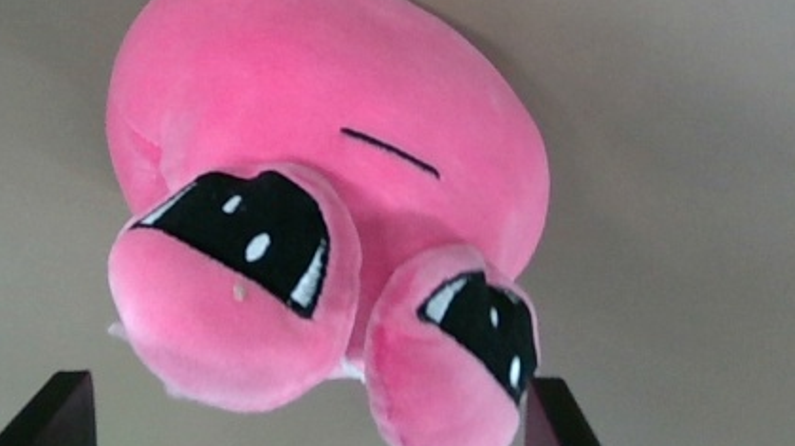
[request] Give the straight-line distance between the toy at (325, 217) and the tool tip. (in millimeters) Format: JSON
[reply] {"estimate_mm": 43}
